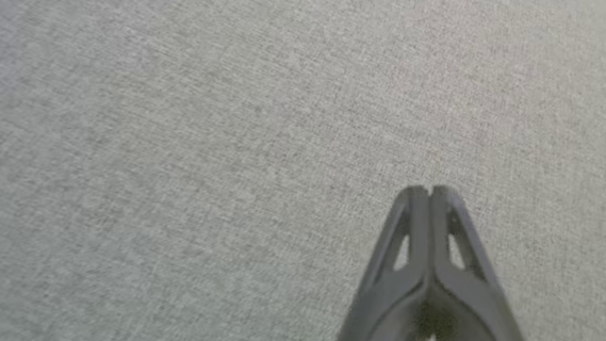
**Report the depth value at the point at x=115, y=25. Give it in mm.**
207

**Estimate how far from the lens the point at x=310, y=36 is. Give it in mm.**
225

**Please tell me whether the point at x=367, y=321 or the point at x=252, y=337 is farther from the camera.**
point at x=252, y=337

**how far apart the point at x=115, y=25 and the point at x=486, y=5
Give it in mm.**
188

**how far is the point at x=367, y=321 from the point at x=123, y=309 in real life
Give it in mm.**
102

